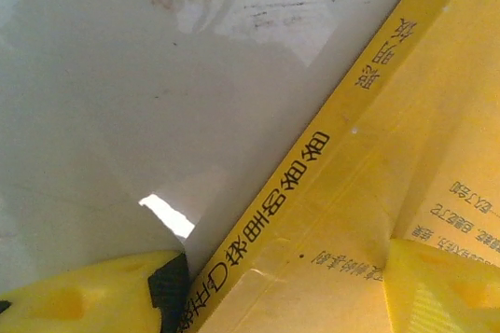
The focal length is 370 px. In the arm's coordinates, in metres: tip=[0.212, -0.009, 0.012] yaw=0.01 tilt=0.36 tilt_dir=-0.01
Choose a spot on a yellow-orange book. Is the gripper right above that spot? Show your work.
Yellow-orange book: at (461, 133)
Going straight down, the gripper lands at: (281, 257)
Gap right in the image ~ 0.045 m
Gap up in the image ~ 0.030 m
Image right, in the arm's axes = (cos(yaw), sin(yaw)) = (cos(0.01), sin(0.01)) = (1.000, 0.010)
Image up, in the arm's axes = (-sin(yaw), cos(yaw)) = (-0.010, 1.000)
Move = gap right * image right + gap up * image up = 0.045 * (1.000, 0.010) + 0.030 * (-0.010, 1.000) = (0.045, 0.030) m
Target = tip + move = (0.212, -0.009) + (0.045, 0.030) = (0.257, 0.021) m
Length of the move = sqrt(0.045**2 + 0.030**2) = 0.054 m
Lined up (within 0.02 m)? 0.054 >= 0.02, so no
